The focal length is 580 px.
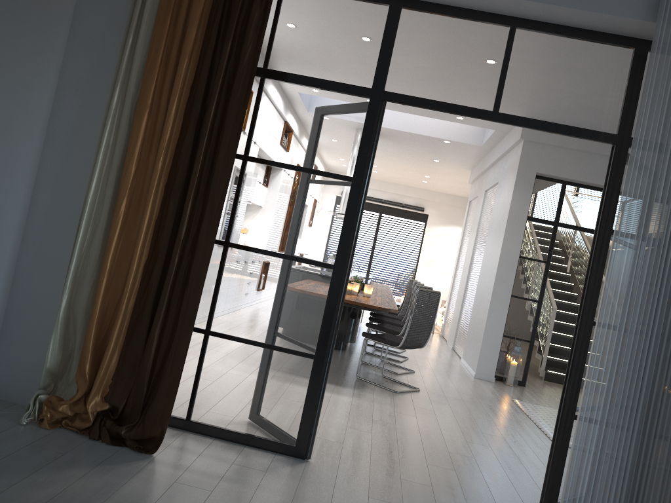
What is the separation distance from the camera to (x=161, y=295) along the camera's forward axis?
2999 mm

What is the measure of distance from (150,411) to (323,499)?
96 centimetres

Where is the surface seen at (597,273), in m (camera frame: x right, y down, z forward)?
(1.44, 0.20, 3.20)

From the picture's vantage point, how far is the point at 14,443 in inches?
107

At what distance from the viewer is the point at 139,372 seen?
298 centimetres

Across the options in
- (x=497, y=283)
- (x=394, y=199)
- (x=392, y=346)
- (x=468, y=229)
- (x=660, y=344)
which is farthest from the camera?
(x=394, y=199)

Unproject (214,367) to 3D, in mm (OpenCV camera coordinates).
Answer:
(-697, 755, 3350)

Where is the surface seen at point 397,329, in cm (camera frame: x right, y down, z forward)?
(72, 109, 679)

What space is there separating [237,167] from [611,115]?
2.13 meters

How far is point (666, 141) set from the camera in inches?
116

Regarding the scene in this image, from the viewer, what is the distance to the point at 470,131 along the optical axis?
942 centimetres

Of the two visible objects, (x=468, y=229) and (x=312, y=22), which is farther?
(x=468, y=229)

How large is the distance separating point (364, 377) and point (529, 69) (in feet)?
11.8

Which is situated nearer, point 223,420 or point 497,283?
point 223,420

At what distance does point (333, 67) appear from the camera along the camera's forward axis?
11.1 ft

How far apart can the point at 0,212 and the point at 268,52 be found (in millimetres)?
1696

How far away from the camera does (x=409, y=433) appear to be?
13.9 ft

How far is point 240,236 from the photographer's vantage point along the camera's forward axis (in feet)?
11.1

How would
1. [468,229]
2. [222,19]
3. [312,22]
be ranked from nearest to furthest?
[222,19] < [312,22] < [468,229]

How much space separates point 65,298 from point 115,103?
3.52 feet

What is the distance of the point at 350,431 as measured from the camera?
13.1 feet

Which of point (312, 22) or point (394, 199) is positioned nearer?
point (312, 22)

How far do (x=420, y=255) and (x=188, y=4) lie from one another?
1309 centimetres
